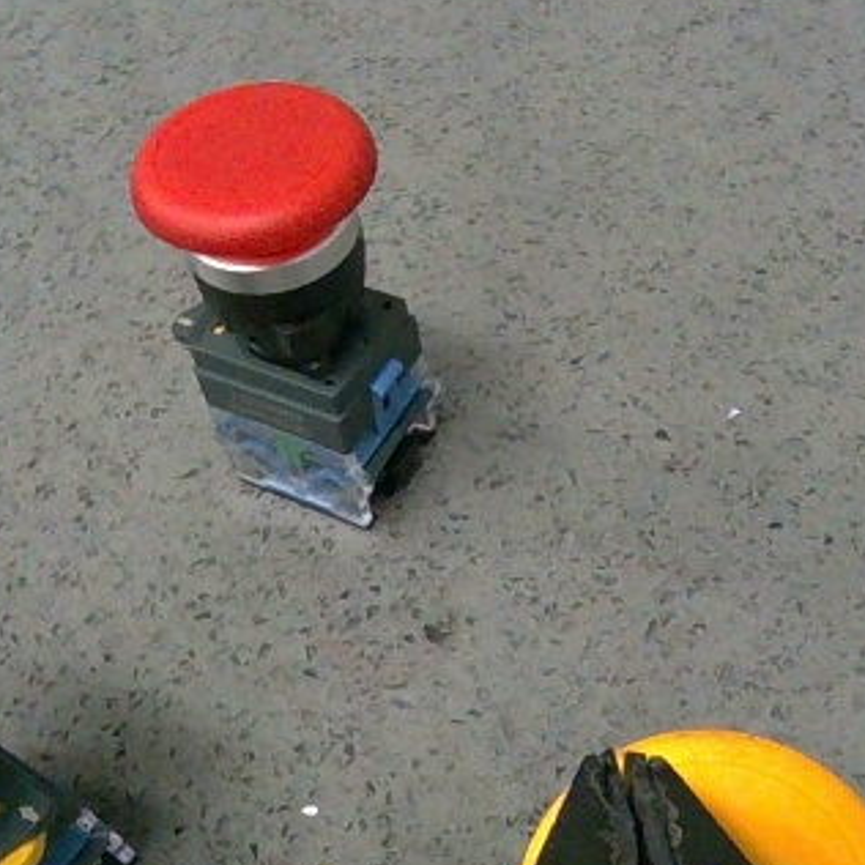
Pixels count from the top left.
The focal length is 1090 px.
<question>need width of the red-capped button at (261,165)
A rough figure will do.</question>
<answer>4 centimetres</answer>
